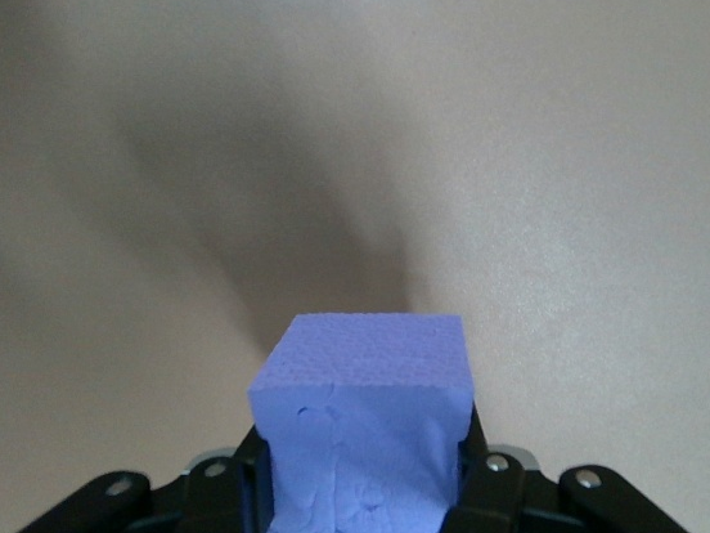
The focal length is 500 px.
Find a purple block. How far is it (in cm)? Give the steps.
Pixel: (363, 397)
Endpoints: (257, 428), (467, 428)
Apparent size = 467 − 257 = 210 px
Real size ≈ 5.3 cm
Depth = focal length × real size / apparent size = 500 × 5.3 / 210 = 12.6 cm
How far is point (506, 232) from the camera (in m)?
0.228
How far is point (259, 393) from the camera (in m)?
0.121
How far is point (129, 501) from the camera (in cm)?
10.1
